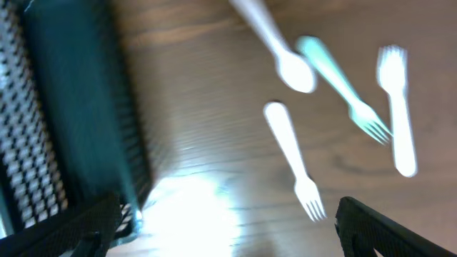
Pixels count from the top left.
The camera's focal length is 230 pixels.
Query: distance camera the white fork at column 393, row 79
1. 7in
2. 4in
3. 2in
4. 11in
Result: 4.
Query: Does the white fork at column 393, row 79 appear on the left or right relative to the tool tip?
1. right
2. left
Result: 1.
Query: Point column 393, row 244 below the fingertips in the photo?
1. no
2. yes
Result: 2.
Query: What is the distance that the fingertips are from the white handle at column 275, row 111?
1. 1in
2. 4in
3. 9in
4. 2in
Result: 3.
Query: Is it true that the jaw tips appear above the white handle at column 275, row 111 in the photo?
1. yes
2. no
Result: 2.
